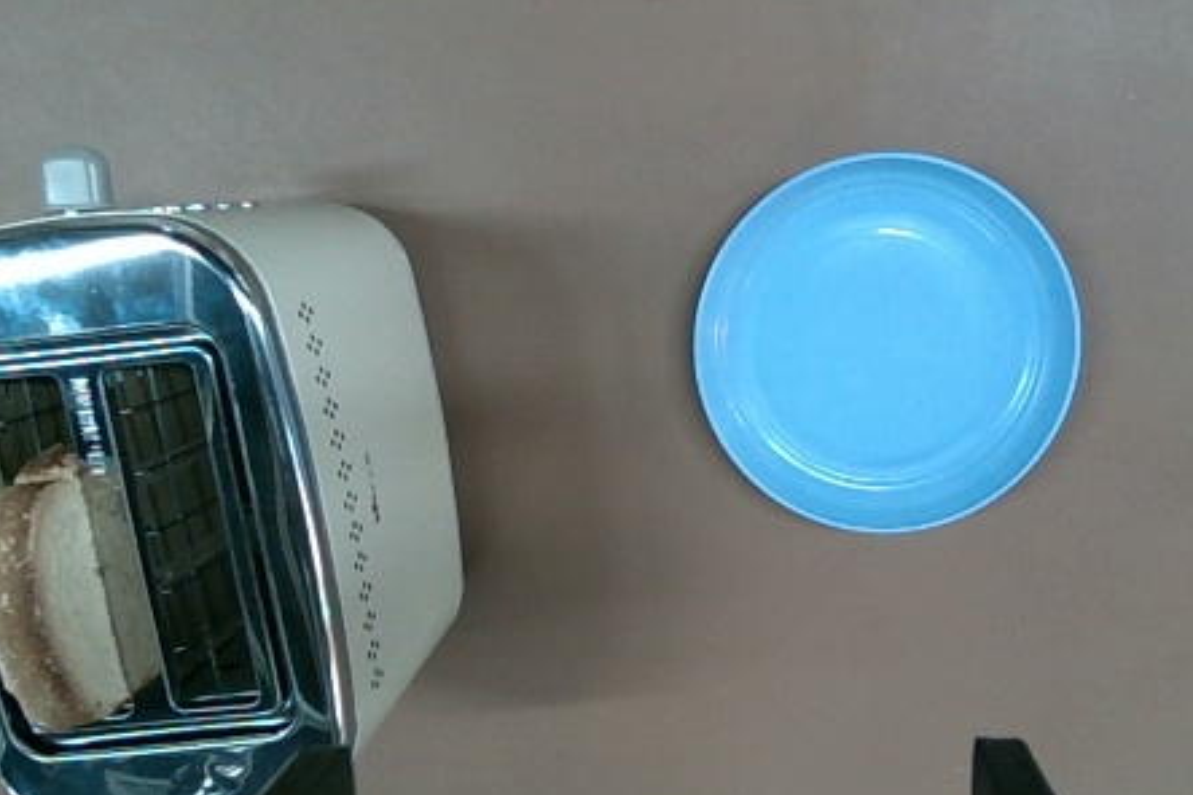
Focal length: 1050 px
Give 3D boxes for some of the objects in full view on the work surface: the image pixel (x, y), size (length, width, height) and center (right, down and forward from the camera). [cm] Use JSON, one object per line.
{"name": "blue plate", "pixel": [890, 342], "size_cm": [19.4, 19.3, 1.9], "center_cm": [15.1, -2.7, 53.5]}

